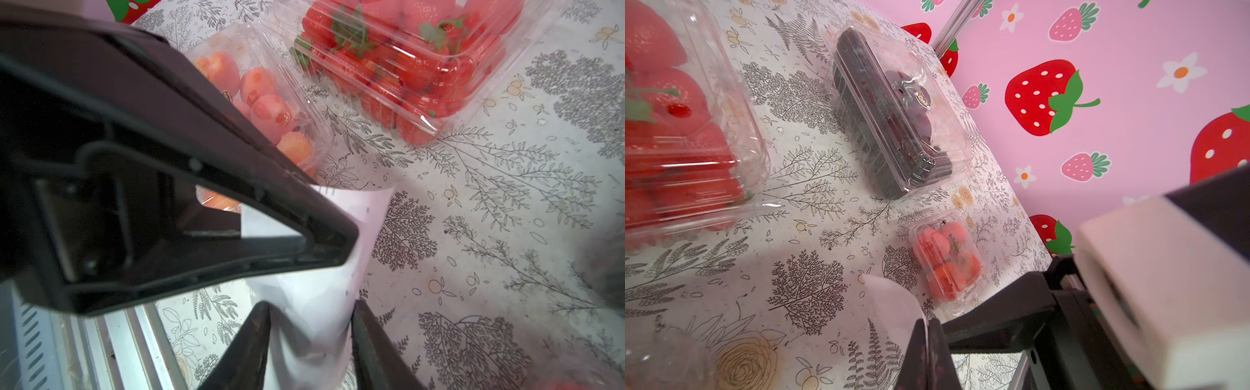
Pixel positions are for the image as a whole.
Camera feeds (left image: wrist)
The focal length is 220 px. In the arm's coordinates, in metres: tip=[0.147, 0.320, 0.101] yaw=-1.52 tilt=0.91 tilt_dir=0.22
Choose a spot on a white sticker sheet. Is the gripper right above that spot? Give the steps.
White sticker sheet: pixel (368, 212)
Going straight down, the gripper lands at: (310, 315)
Gap right in the picture ~ 0.027 m
Gap up in the picture ~ 0.032 m
Picture right, in the arm's axes = (cos(yaw), sin(yaw)) = (cos(-1.52), sin(-1.52)) = (0.051, -0.999)
Picture up, in the arm's axes = (-sin(yaw), cos(yaw)) = (0.999, 0.051)
Move = gap right * picture right + gap up * picture up = 0.027 * (0.051, -0.999) + 0.032 * (0.999, 0.051) = (0.033, -0.025) m
Target = tip + move = (0.147, 0.320) + (0.033, -0.025) = (0.180, 0.295) m
Distance to move = sqrt(0.033**2 + (-0.025)**2) = 0.041 m
Lined up (within 0.02 m)? 0.041 >= 0.02, so no
